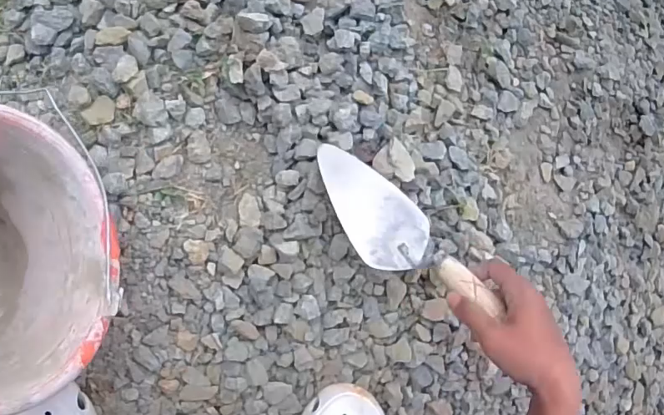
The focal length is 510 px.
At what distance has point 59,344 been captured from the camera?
0.39m

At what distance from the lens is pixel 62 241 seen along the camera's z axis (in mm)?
433

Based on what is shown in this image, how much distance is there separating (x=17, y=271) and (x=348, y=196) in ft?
1.20

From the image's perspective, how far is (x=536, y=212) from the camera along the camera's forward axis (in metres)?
0.69

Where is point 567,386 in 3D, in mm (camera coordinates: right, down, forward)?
(197, 139, 368)

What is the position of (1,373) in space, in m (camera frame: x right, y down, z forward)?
(-0.280, 0.144, 0.358)

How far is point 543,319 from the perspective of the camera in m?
0.40

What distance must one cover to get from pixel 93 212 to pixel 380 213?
290 millimetres

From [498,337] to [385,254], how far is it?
0.524 feet

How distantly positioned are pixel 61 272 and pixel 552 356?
44.5 centimetres

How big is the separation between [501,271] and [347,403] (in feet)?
0.75

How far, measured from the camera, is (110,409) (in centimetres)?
51.0

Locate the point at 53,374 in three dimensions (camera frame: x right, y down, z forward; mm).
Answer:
(-220, 134, 350)

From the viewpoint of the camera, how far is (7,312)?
44.4 centimetres

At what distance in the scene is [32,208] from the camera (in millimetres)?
435

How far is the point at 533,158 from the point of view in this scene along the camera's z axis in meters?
0.69

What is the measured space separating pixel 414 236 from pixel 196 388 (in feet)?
0.97

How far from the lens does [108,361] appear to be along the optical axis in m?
0.51
